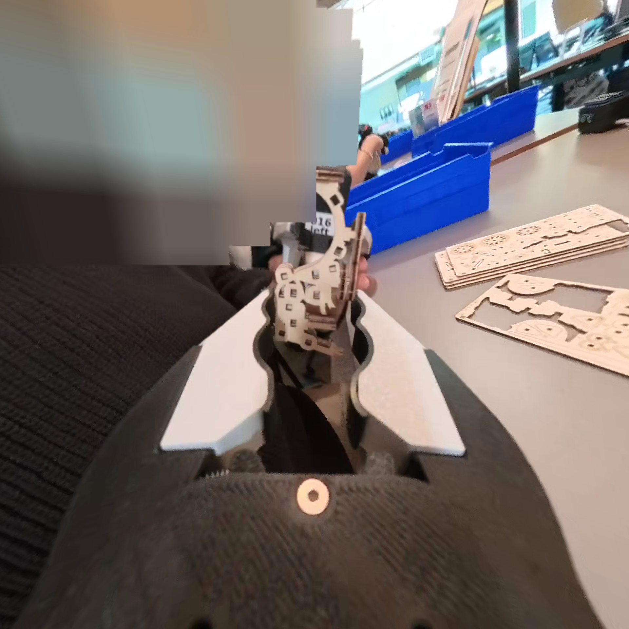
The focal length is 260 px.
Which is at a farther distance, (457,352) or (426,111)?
(426,111)

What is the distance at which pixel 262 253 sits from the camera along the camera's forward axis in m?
1.046

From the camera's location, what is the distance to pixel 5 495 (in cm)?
10.8

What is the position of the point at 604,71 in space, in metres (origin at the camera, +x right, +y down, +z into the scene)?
(2.478, -2.073, 2.252)

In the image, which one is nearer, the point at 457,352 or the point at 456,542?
the point at 456,542

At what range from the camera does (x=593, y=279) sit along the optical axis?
24.5cm

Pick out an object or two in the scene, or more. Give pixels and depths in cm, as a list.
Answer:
- punched-out sheet [551, 323]: 22.3 cm
- blue bin [425, 190]: 44.4 cm

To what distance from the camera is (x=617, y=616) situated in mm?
106

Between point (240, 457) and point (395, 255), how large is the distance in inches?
18.40

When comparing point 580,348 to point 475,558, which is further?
point 580,348

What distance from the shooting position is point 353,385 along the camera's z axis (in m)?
0.082

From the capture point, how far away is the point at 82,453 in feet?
0.428

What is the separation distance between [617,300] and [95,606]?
33.4cm

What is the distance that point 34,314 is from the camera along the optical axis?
14.5 centimetres

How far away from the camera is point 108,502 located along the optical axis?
5.2 centimetres

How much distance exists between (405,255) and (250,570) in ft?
1.540

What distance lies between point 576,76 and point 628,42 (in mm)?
369

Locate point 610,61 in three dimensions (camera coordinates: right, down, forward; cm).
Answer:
(178.8, -152.5, 159.2)
